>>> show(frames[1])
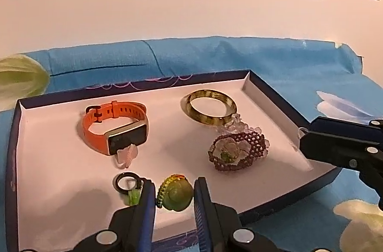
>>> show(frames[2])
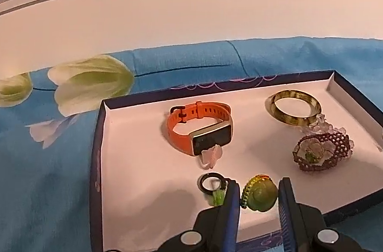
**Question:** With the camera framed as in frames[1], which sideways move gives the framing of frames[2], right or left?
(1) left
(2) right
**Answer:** (1) left

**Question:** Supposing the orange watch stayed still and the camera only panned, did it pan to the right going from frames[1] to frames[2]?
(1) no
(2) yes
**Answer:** (1) no

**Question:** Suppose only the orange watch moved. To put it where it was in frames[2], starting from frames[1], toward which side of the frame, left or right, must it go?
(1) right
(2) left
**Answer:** (1) right

